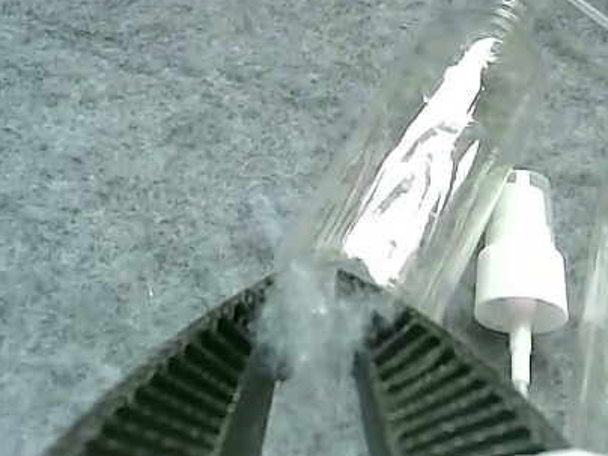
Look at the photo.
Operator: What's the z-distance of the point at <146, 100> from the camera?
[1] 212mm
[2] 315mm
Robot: [1]
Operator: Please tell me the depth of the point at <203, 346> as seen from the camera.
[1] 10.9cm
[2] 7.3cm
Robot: [1]
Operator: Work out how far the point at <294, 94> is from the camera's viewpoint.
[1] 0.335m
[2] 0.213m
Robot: [2]
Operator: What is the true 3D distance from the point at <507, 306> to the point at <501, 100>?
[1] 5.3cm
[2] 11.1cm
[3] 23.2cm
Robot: [1]
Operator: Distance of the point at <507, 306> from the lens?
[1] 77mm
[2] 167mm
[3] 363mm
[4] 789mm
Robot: [2]
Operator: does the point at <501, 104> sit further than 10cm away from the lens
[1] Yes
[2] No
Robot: [1]
